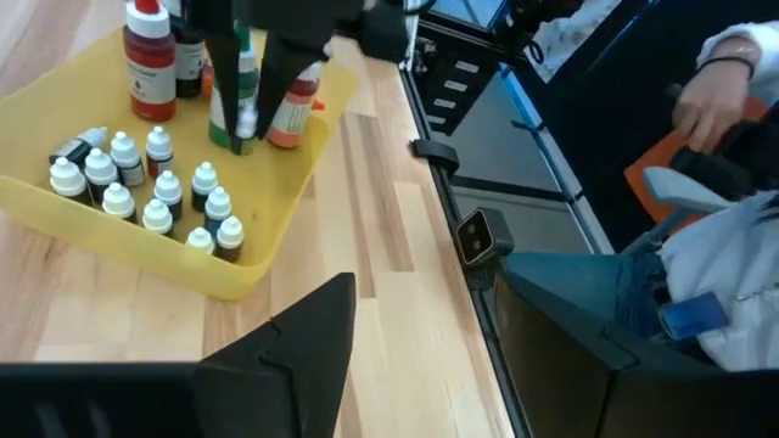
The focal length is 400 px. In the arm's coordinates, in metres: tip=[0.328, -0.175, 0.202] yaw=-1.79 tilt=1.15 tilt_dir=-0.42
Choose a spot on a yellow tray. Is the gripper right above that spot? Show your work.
Yellow tray: at (77, 99)
Going straight down, the gripper lands: below the image
Offset right in the image ≈ -0.204 m
Offset up in the image ≈ 0.206 m
Image right, in the arm's axes = (cos(yaw), sin(yaw)) = (cos(-1.79), sin(-1.79)) = (-0.217, -0.976)
Image up, in the arm's axes = (-sin(yaw), cos(yaw)) = (0.976, -0.217)
Move = offset right * image right + offset up * image up = -0.204 * (-0.217, -0.976) + 0.206 * (0.976, -0.217) = (0.245, 0.154) m
Target = tip + move = (0.328, -0.175) + (0.245, 0.154) = (0.573, -0.021) m
Distance to move = sqrt(0.245^2 + 0.154^2) = 0.289 m
Lined up (within 0.02 m)? 0.289 >= 0.02, so no
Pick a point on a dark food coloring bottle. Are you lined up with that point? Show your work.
Dark food coloring bottle: at (101, 170)
Going straight down, the gripper lands: below the image
Offset right in the image ≈ -0.160 m
Offset up in the image ≈ 0.146 m
Image right, in the arm's axes = (cos(yaw), sin(yaw)) = (cos(-1.79), sin(-1.79)) = (-0.217, -0.976)
Image up, in the arm's axes = (-sin(yaw), cos(yaw)) = (0.976, -0.217)
Move = offset right * image right + offset up * image up = -0.160 * (-0.217, -0.976) + 0.146 * (0.976, -0.217) = (0.177, 0.124) m
Target = tip + move = (0.328, -0.175) + (0.177, 0.124) = (0.505, -0.051) m
Distance to move = sqrt(0.177^2 + 0.124^2) = 0.216 m
Lined up (within 0.02 m)? 0.216 >= 0.02, so no
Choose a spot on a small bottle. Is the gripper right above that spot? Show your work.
Small bottle: at (68, 181)
Going straight down, the gripper lands: below the image
Offset right in the image ≈ -0.173 m
Offset up in the image ≈ 0.132 m
Image right, in the arm's axes = (cos(yaw), sin(yaw)) = (cos(-1.79), sin(-1.79)) = (-0.217, -0.976)
Image up, in the arm's axes = (-sin(yaw), cos(yaw)) = (0.976, -0.217)
Move = offset right * image right + offset up * image up = -0.173 * (-0.217, -0.976) + 0.132 * (0.976, -0.217) = (0.166, 0.140) m
Target = tip + move = (0.328, -0.175) + (0.166, 0.140) = (0.494, -0.035) m
Distance to move = sqrt(0.166^2 + 0.140^2) = 0.217 m
Lined up (within 0.02 m)? 0.217 >= 0.02, so no
